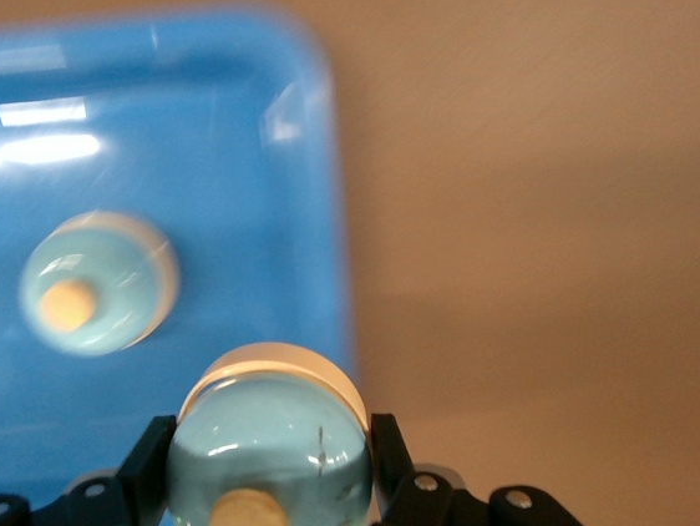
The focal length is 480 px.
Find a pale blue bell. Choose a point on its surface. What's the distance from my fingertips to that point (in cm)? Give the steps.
Where the fingertips would meet: pixel (272, 434), depth ≈ 16.4 cm
Pale blue bell: pixel (270, 456), depth ≈ 12.2 cm
Forward = object depth − fingertip depth = 12.2 − 16.4 = -4.2 cm
Right of the fingertips ≈ 0.2 cm
Down from the fingertips ≈ -0.9 cm
Straight-line distance = √(forward² + right² + down²) = √((-4.2)² + 0.2² + (-0.9)²) = 4.3 cm
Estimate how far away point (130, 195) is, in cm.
22.7
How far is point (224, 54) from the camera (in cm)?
19.7
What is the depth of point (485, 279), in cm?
23.6
